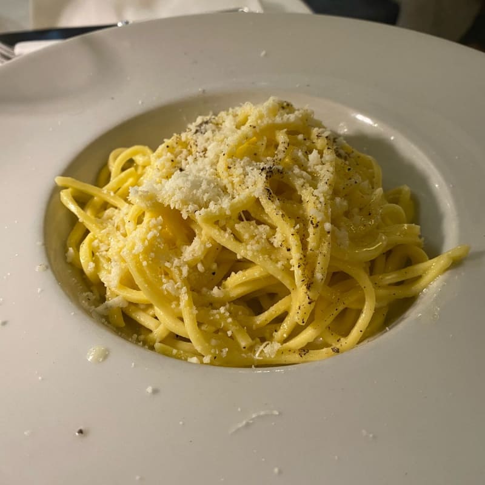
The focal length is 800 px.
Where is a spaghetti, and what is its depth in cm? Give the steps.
Position in the image: (247, 240)
Endpoints: (74, 231), (465, 252)
Apparent size = sqrt((465 - 74)^2 + (252 - 231)^2) = 392 px
Physical size ≈ 13.8 cm
Distance = focal length * physical size / apparent size = 800 * 13.8 / 392 = 28.2 cm
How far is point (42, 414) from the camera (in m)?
0.234
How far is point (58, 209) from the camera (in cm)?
30.9
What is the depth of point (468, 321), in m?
0.253
